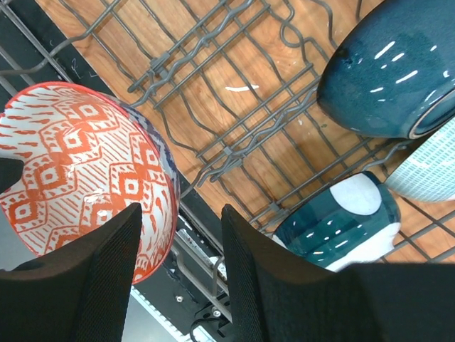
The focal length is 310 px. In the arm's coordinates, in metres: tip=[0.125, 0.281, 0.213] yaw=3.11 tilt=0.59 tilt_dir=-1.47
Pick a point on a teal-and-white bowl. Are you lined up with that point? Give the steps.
Teal-and-white bowl: at (447, 172)
Going straight down, the gripper lands at: (181, 207)
Offset right in the picture ≈ 0.193 m
Offset up in the picture ≈ -0.008 m, after correcting for the viewing angle (in raw pixels, the point is above the landing spot)
Picture right, in the arm's axes = (cos(yaw), sin(yaw)) = (cos(3.11), sin(3.11)) = (-1.000, 0.032)
Picture up, in the arm's axes = (-sin(yaw), cos(yaw)) = (-0.032, -1.000)
Move = offset right × picture right + offset up × picture up = 0.193 × (-1.000, 0.032) + (-0.008) × (-0.032, -1.000) = (-0.193, 0.014) m
Target = tip + move = (0.125, 0.281) + (-0.193, 0.014) = (-0.068, 0.295) m
Length of the move = √((-0.193)² + 0.014²) = 0.194 m
Lined up (within 0.02 m)? 0.194 ≥ 0.02, so no
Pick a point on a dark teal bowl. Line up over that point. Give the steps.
Dark teal bowl: at (407, 70)
Going straight down, the gripper lands at: (181, 207)
Offset right in the picture ≈ 0.140 m
Offset up in the picture ≈ 0.066 m
Picture right, in the arm's axes = (cos(yaw), sin(yaw)) = (cos(3.11), sin(3.11)) = (-1.000, 0.032)
Picture up, in the arm's axes = (-sin(yaw), cos(yaw)) = (-0.032, -1.000)
Move = offset right × picture right + offset up × picture up = 0.140 × (-1.000, 0.032) + 0.066 × (-0.032, -1.000) = (-0.142, -0.062) m
Target = tip + move = (0.125, 0.281) + (-0.142, -0.062) = (-0.017, 0.219) m
Length of the move = √((-0.142)² + (-0.062)²) = 0.155 m
Lined up before the move (within 0.02 m)? 0.155 ≥ 0.02, so no
